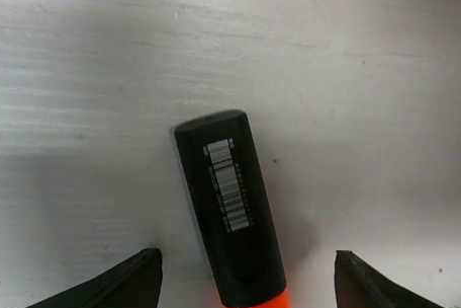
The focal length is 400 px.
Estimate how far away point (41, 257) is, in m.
0.14
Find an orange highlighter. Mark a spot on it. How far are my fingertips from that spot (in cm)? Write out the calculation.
Where the fingertips would meet: pixel (245, 258), depth ≈ 14.9 cm
Orange highlighter: pixel (214, 143), depth ≈ 12.4 cm
Forward = object depth - fingertip depth = 12.4 - 14.9 = -2.5 cm
Right of the fingertips ≈ -0.9 cm
Down from the fingertips ≈ -3.9 cm
Total distance = sqrt(forward^2 + right^2 + down^2) = sqrt((-2.5)^2 + (-0.9)^2 + (-3.9)^2) = 4.7 cm
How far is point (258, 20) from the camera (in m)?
0.12
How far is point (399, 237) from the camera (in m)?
0.18
